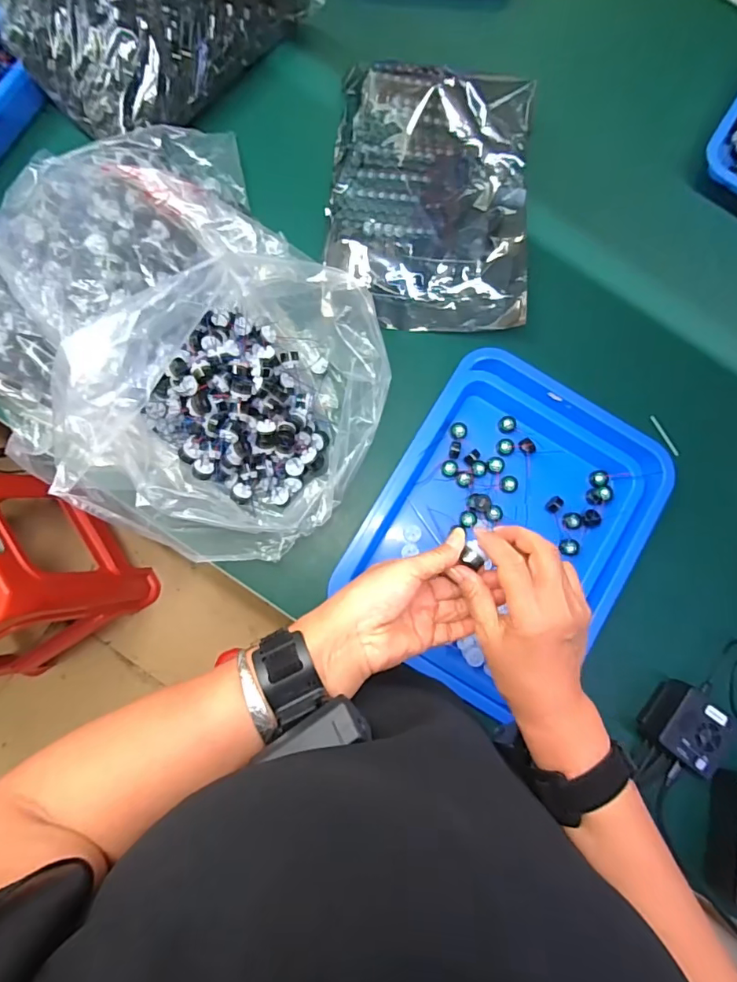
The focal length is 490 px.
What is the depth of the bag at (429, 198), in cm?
61.2
